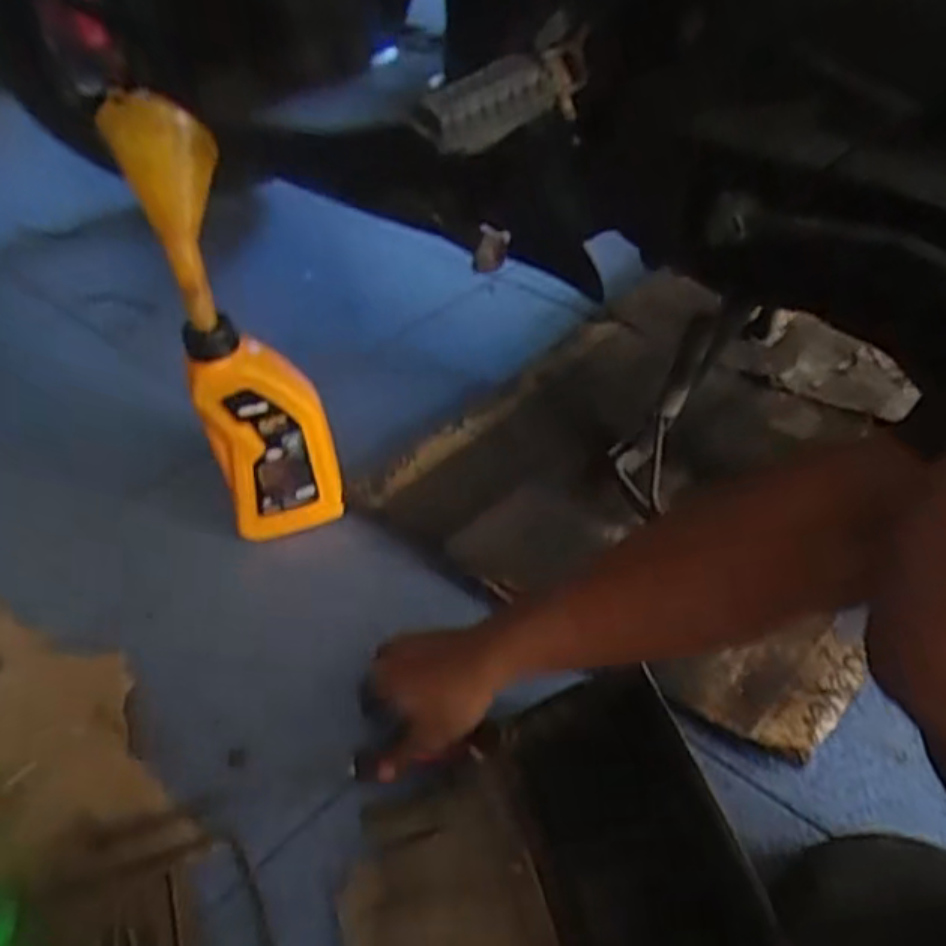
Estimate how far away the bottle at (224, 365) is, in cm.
71.9
